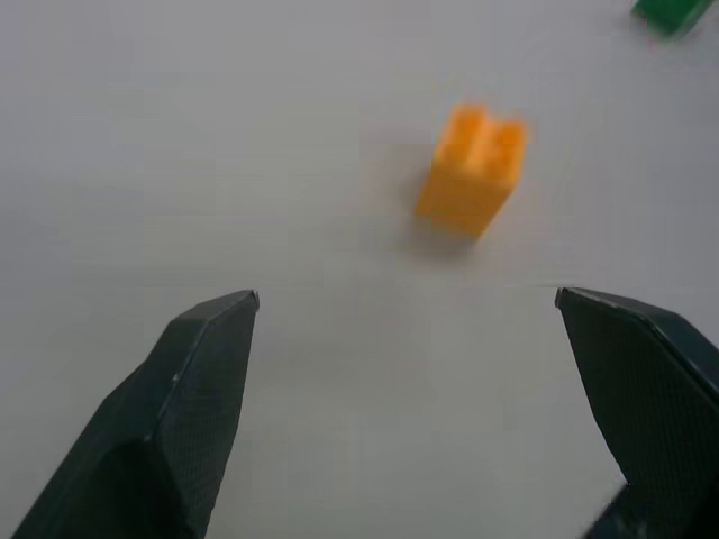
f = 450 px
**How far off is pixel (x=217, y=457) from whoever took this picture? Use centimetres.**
Approximately 7.2cm

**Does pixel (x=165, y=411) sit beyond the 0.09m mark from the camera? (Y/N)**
N

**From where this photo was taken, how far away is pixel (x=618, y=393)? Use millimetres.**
Approximately 76mm

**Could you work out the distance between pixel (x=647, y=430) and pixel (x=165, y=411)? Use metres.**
Approximately 0.072m

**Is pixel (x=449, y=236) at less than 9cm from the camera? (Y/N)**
N

